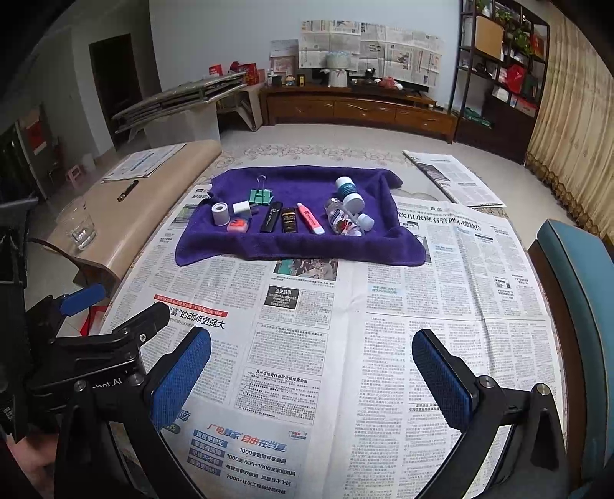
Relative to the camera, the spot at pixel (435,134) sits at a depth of 178.5cm.
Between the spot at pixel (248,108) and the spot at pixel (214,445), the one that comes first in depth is the spot at pixel (214,445).
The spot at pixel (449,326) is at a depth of 26.7cm.
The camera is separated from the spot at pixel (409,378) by 23.0cm.
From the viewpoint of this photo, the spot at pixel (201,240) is 34.0cm away.
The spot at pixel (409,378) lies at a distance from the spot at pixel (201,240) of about 34.6cm.
